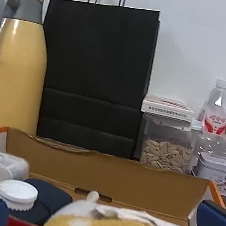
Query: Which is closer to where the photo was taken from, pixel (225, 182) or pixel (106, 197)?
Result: pixel (106, 197)
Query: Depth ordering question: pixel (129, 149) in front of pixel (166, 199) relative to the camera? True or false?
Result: false
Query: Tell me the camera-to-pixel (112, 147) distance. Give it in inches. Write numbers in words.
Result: twenty-three inches
